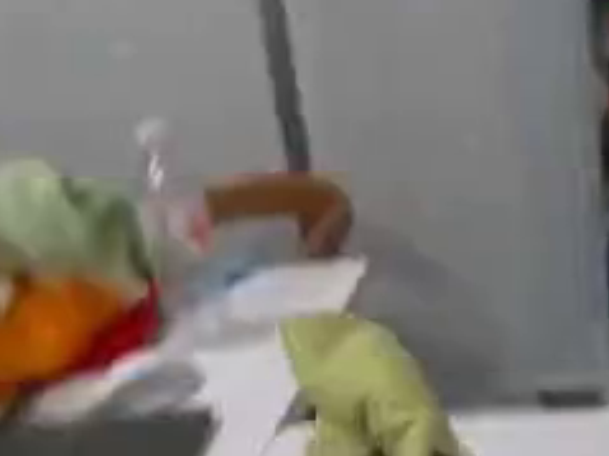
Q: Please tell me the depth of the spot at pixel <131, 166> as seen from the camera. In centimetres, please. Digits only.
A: 209
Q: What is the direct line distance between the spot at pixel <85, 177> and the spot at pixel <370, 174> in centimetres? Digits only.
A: 72
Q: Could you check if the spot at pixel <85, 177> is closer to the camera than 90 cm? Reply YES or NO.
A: NO
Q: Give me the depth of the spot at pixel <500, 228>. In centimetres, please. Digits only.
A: 187
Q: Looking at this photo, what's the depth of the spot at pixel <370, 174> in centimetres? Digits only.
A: 193
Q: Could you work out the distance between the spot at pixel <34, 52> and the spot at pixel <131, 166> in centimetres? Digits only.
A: 35
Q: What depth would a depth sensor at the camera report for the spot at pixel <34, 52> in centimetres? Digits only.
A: 207
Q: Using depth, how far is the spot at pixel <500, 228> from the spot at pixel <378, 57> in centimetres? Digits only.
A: 46
